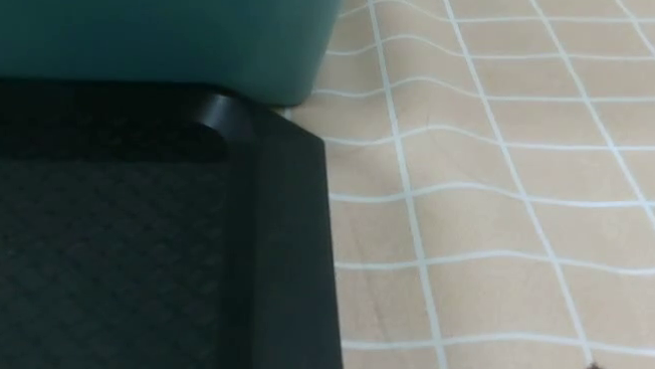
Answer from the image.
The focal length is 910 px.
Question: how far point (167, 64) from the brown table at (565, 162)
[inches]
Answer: About 7.0in.

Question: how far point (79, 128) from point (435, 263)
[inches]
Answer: About 6.5in.

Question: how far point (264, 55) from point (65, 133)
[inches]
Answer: About 3.6in.

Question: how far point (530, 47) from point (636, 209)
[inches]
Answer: About 5.1in.

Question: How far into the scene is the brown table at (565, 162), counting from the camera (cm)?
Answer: 40.0cm or so.

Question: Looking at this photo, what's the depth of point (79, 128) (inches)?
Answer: 15.4in.

